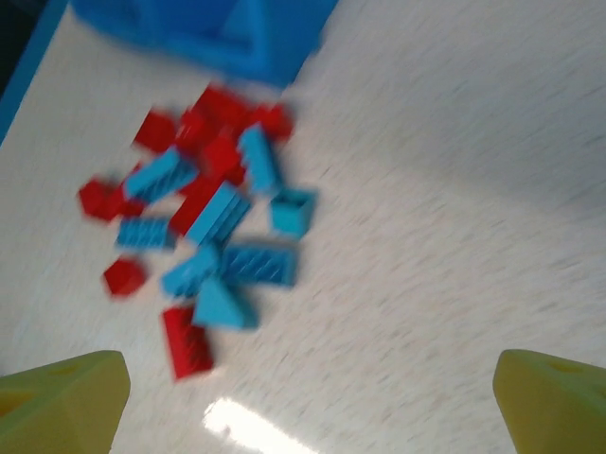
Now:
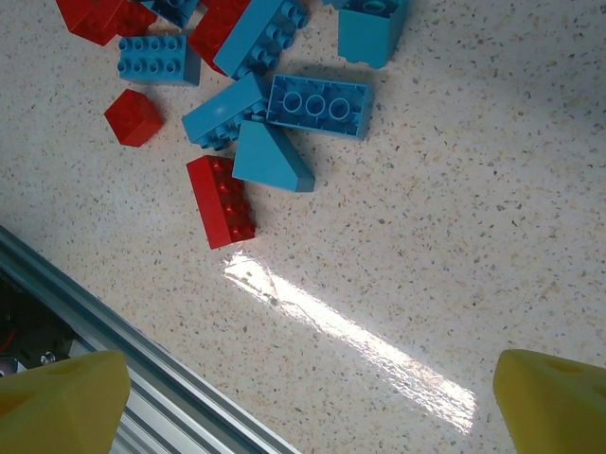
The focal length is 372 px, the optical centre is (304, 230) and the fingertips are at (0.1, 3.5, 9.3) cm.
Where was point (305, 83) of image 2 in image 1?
[248, 251]
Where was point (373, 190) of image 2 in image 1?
[302, 327]
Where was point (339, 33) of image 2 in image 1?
[269, 219]
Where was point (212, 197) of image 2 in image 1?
[178, 339]
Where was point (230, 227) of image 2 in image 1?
[192, 363]
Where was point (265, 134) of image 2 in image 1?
[220, 288]
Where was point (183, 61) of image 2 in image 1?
[164, 236]
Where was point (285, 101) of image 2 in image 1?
[234, 264]
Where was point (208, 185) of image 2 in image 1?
[175, 330]
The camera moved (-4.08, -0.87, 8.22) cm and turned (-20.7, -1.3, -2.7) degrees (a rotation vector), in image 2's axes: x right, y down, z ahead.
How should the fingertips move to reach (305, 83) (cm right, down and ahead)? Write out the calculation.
Same point in image 1: (248, 251)
Lens distortion: small
With the camera's turn undone = (248, 251) rotated by (20.7, 1.3, 2.7) degrees = (257, 110)
Parallax in x = 257 - 305 = -48 px
Pixels from centre = 257 - 304 = -47 px
Depth = (focal length * move right - pixels from centre * move ahead) / parallax = (372 * (-4.08) - (-47) * 8.22) / (-48) = (-1517.76 - (-386.34)) / (-48) = -1131.42 / (-48) = 23.6 cm
Right of the camera = (x - centre x) * depth / focal length = (305 - 304) * 23.6 / 372 = 0.1 cm
Down from the camera = (y - centre y) * depth / focal length = (83 - 230) * 23.6 / 372 = -9.3 cm
Offset = (right, down, depth) - fingertips = (0.1, -9.3, 23.6) - (0.1, 3.5, 9.3) = (0.0, -12.8, 14.3) cm
Is that point where the fingertips would close? no
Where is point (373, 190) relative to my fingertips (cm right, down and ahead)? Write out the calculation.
Same point in image 1: (302, 327)
Lens distortion: small
With the camera's turn undone = (302, 327) rotated by (20.7, 1.3, 2.7) degrees = (309, 190)
Parallax in x = 309 - 373 = -64 px
Pixels from centre = 309 - 304 = 5 px
Depth = (focal length * move right - pixels from centre * move ahead) / parallax = (372 * (-4.08) - 5 * 8.22) / (-64) = (-1517.76 - 41.1) / (-64) = -1558.86 / (-64) = 24.4 cm
Right of the camera = (x - centre x) * depth / focal length = (373 - 304) * 24.4 / 372 = 4.5 cm
Down from the camera = (y - centre y) * depth / focal length = (190 - 230) * 24.4 / 372 = -2.6 cm
Offset = (right, down, depth) - fingertips = (4.5, -2.6, 24.4) - (0.1, 3.5, 9.3) = (4.4, -6.1, 15.1) cm
Is that point where the fingertips would close? no
